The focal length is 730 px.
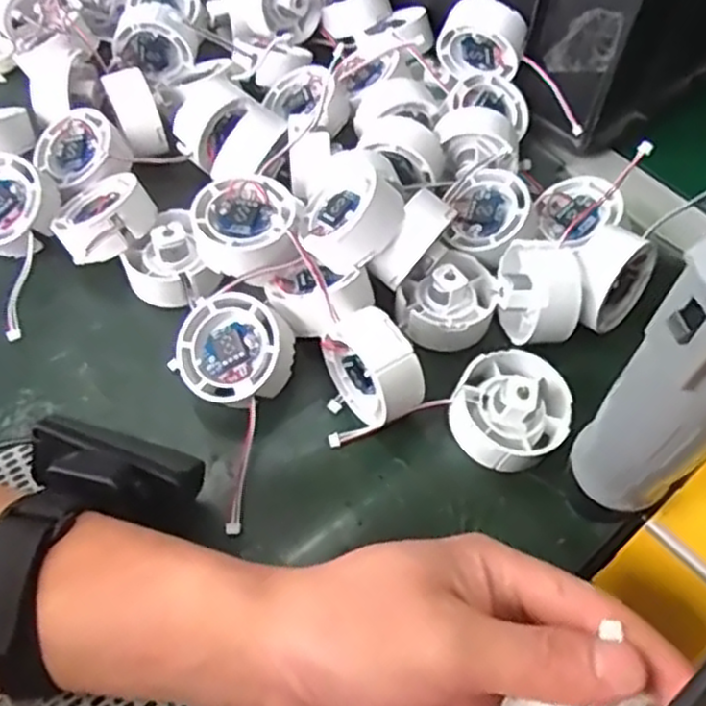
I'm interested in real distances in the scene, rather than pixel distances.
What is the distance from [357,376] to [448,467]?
0.204 feet

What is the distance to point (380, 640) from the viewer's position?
0.721 feet

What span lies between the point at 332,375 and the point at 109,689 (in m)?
0.17

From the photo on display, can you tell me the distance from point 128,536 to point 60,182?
0.25 meters

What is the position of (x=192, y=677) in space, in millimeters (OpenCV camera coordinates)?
(-53, 107, 246)

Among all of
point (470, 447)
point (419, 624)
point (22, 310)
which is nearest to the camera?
point (419, 624)

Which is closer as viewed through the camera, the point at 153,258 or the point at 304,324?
the point at 304,324

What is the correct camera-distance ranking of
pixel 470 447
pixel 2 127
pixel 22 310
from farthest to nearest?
1. pixel 2 127
2. pixel 22 310
3. pixel 470 447

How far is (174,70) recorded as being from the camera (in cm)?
50.1

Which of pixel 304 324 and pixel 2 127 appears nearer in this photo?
pixel 304 324

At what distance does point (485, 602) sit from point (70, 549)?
0.480ft

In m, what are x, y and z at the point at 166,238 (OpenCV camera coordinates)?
(-0.102, -0.063, 0.397)

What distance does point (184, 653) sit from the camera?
24.1cm

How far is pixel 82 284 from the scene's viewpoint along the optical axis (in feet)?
1.37

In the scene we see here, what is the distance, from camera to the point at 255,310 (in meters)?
0.36

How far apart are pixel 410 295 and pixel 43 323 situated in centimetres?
20.3

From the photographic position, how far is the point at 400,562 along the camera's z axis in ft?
0.77

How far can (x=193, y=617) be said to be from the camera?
0.24 metres

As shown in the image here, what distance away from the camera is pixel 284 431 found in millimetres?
372

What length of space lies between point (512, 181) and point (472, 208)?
0.03 m

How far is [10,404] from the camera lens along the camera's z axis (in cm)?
37.2

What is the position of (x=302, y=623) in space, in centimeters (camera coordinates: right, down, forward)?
(-1.6, 8.4, 23.0)

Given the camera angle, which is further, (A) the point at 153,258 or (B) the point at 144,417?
(A) the point at 153,258
